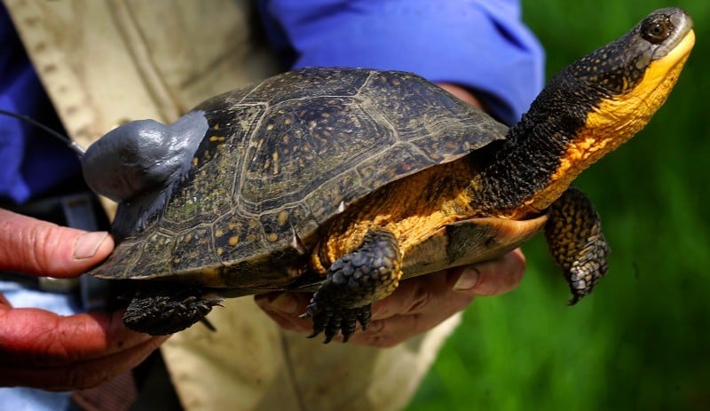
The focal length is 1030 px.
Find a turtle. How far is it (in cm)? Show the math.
Location: (366, 181)
Endpoints: (90, 274), (663, 101)
Size in pixels = √((663 − 90)² + (274 − 101)²) = 599 px
Real size ≈ 28.0 cm
Depth = focal length × real size ÷ size in pixels = 1030 × 28.0 ÷ 599 = 48.1 cm
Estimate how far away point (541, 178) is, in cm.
48.3
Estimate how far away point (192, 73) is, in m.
0.646
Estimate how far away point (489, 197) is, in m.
0.491
